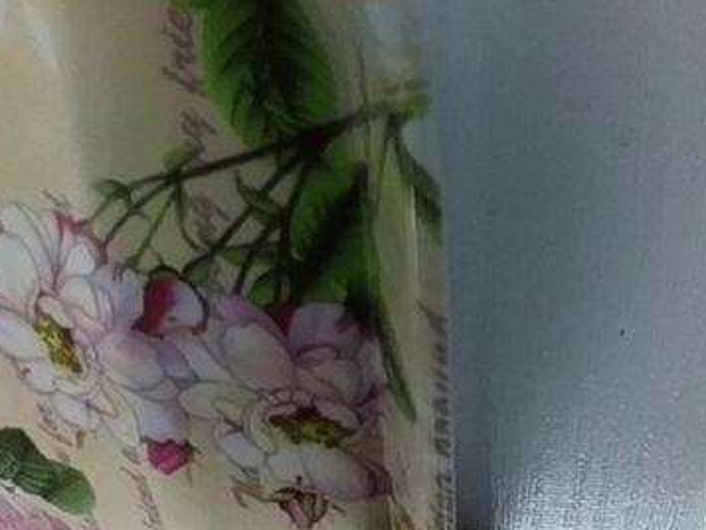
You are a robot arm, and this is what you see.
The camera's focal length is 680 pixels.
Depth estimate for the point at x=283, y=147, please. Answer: approx. 6.9 centimeters
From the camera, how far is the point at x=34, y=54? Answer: approx. 7.0 centimeters
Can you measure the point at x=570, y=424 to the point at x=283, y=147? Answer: approx. 4.8 centimeters
